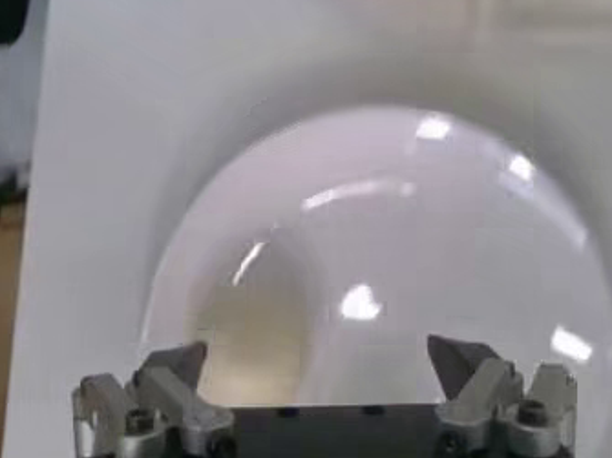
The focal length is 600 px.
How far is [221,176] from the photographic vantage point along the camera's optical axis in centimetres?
39.3

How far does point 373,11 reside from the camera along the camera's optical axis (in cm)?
42.7

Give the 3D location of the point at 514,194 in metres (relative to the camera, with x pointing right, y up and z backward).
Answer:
(0.141, 0.023, -0.408)

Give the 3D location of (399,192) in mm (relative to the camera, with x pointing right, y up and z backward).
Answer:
(64, 25, -415)

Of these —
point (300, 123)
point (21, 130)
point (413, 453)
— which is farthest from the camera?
point (21, 130)

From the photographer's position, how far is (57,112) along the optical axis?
0.416 m

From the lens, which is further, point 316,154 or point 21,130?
point 21,130

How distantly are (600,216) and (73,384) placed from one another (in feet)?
1.267

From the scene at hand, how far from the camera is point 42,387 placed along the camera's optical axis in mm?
409

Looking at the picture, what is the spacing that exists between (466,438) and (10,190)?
1031mm

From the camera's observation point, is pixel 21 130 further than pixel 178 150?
Yes

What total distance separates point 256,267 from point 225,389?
0.272 ft

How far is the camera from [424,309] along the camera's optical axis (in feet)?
1.373

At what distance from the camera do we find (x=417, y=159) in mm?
408

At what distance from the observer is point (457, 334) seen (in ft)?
1.373

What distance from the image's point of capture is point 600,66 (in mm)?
431

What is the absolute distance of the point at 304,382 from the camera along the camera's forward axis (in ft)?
1.358

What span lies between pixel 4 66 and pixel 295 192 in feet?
2.304

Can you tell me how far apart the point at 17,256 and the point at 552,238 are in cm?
104.9

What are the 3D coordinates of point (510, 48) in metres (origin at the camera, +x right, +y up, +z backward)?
(0.147, 0.129, -0.430)

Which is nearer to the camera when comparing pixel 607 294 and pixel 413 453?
pixel 413 453

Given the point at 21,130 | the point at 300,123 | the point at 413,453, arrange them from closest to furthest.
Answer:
the point at 413,453, the point at 300,123, the point at 21,130

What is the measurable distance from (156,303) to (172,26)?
19.3 cm
